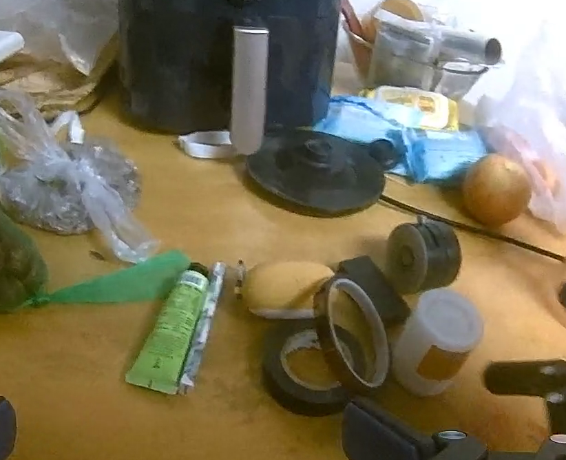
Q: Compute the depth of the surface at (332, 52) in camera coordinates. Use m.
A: The surface at (332, 52) sits about 0.467 m away.
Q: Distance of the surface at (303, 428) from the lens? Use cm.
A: Maybe 27.8 cm.
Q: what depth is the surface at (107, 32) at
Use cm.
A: Roughly 48.2 cm.
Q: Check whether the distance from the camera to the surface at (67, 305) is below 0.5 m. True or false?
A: true
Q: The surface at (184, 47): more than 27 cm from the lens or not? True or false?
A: true
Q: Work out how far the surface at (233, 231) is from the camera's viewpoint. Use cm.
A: 39.2 cm.
